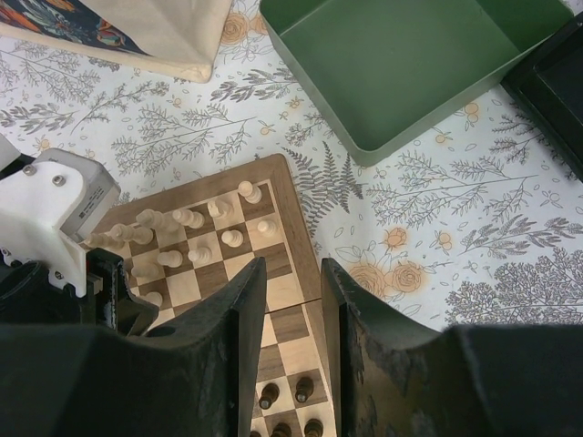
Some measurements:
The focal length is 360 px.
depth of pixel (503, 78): 13 inches
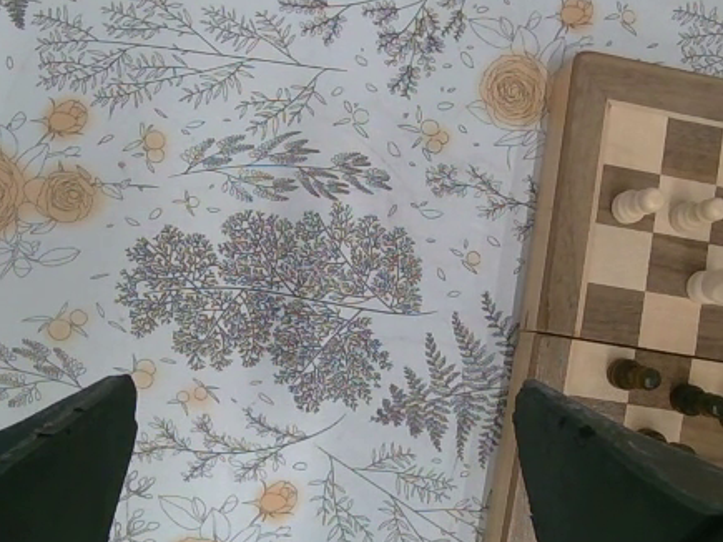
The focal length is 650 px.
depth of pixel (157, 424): 13 inches
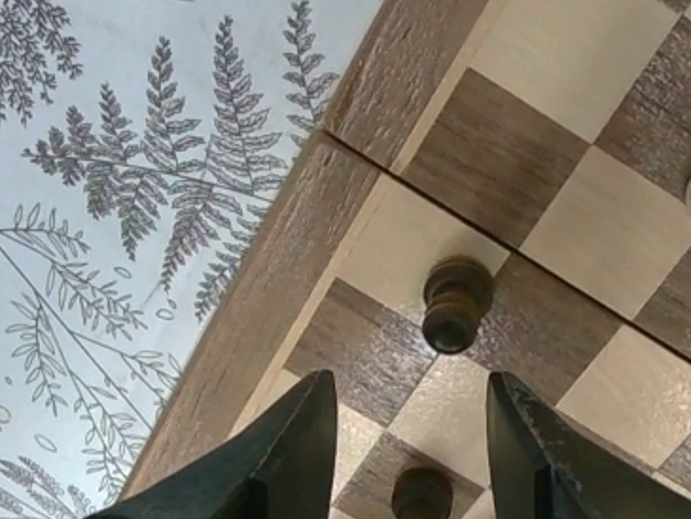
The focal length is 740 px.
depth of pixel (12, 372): 9 inches
